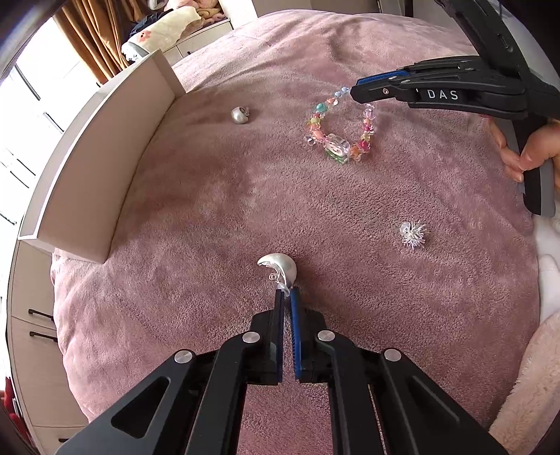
the spot at (x=206, y=299) distance from viewpoint = 13.6 cm
3D dist the spot at (x=391, y=303) to the spot at (x=281, y=130) = 16.7 cm
measured depth of the spot at (x=170, y=274) = 14.8 cm
true distance the spot at (x=206, y=299) to the spot at (x=238, y=194) = 8.3 cm
the spot at (x=344, y=378) observed depth = 5.4 cm
